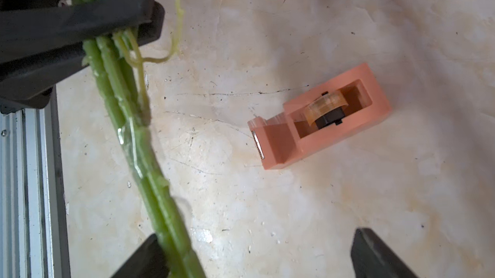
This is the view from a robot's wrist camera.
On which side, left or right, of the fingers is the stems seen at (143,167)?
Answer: Left.
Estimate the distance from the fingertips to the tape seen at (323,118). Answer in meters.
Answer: About 0.144 meters.
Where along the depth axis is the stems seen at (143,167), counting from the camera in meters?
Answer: About 0.090 meters.
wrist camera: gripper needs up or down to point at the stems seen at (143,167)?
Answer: Up.
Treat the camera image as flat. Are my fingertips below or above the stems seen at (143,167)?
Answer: Below.
